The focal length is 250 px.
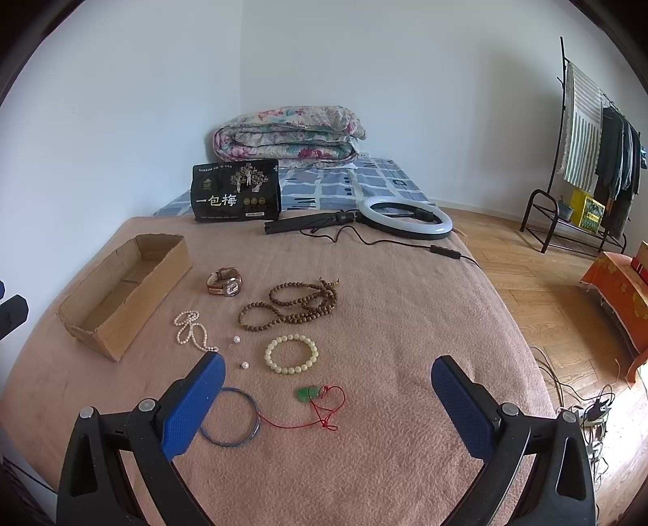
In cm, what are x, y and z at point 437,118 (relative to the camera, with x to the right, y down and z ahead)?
(74.5, -108.9, 129.0)

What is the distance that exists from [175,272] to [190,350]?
16.9 centimetres

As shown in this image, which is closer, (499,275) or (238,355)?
(238,355)

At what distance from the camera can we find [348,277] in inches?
16.47

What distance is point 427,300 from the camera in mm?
372

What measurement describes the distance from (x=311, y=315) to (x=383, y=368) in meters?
0.124

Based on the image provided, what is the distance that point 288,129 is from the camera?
1.018 metres

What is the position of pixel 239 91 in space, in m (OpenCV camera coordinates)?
(-0.577, -1.259, 1.223)

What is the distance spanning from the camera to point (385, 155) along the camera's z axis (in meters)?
1.495

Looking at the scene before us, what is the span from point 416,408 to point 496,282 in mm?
1036

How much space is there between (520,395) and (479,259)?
108.4cm

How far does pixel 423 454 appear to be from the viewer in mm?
190

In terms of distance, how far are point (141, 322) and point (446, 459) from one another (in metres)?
0.438

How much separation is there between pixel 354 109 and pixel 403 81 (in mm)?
395

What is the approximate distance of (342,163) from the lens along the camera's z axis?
3.749 feet

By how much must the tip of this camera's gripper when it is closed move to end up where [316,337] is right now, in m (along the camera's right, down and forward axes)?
(-0.013, 0.036, 0.185)

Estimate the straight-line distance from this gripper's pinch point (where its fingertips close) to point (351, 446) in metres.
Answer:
0.147

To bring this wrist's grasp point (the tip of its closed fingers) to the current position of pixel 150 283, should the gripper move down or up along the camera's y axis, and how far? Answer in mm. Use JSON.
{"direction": "up", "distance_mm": 33}

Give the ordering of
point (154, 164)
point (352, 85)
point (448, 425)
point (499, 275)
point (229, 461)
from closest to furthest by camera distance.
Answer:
point (229, 461)
point (448, 425)
point (154, 164)
point (499, 275)
point (352, 85)

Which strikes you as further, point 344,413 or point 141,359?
point 141,359

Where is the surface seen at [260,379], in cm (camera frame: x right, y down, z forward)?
(-7.6, 11.3, 26.4)

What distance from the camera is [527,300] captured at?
34.34 inches

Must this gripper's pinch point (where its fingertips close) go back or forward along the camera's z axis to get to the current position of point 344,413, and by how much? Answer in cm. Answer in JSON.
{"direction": "forward", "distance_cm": 10.4}

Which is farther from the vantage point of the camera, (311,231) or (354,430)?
(311,231)

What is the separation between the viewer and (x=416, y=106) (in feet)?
4.139

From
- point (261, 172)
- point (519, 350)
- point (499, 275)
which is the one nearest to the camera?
point (519, 350)

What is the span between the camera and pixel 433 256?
482 millimetres
